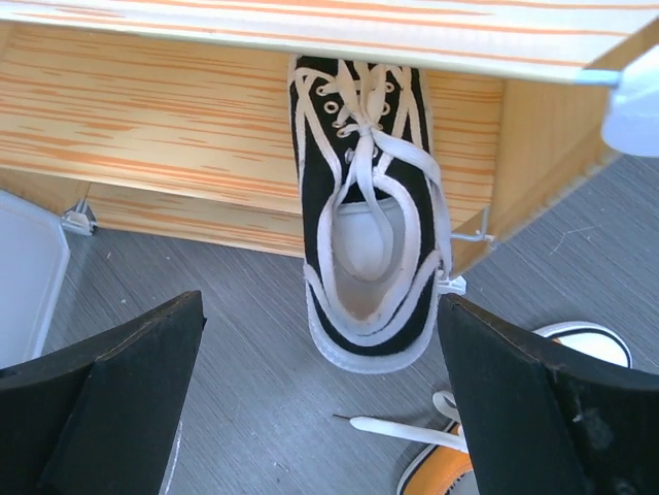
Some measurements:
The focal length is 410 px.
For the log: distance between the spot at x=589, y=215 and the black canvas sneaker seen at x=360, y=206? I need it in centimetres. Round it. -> 33
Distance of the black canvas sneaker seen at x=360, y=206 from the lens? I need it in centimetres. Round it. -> 21
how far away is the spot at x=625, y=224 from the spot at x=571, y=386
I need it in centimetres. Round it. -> 44
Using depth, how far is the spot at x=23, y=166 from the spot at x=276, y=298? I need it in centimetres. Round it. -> 24
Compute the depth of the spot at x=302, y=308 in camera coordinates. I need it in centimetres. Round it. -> 42
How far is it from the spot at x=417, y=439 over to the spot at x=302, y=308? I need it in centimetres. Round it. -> 16
